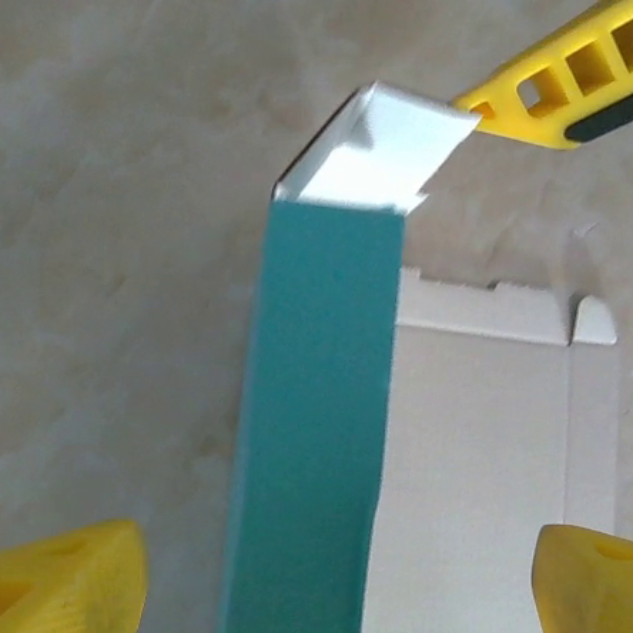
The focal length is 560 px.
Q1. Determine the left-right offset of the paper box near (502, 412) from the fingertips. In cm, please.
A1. right: 7.7 centimetres

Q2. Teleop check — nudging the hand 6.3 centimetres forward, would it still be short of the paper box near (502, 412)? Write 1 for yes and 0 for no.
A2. 1

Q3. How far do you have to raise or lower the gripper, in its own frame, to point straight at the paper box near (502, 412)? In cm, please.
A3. down: 7.2 centimetres

